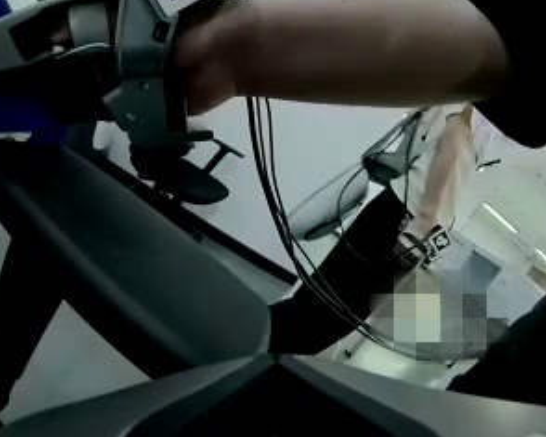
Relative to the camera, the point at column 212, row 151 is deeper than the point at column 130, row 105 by 1.8 metres.
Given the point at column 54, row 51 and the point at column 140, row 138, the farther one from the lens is the point at column 140, row 138.
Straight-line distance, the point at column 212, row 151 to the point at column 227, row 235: 0.6 metres.
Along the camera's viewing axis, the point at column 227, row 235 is 2.1 metres out.
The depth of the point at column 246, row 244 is 2.1 metres.
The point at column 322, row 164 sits 1.9 metres from the camera.
